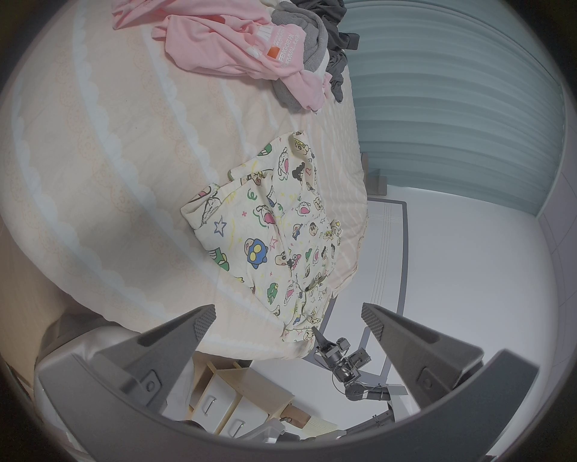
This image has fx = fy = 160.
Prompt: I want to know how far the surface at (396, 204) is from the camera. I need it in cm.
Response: The camera is 129.0cm from the surface at (396, 204).

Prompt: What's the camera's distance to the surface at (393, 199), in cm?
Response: It's 134.9cm away.

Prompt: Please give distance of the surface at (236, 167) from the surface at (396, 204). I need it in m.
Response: Just about 1.571m.

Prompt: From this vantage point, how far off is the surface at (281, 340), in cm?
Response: Its depth is about 40.0cm.

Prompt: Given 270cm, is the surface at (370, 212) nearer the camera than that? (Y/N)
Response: Y

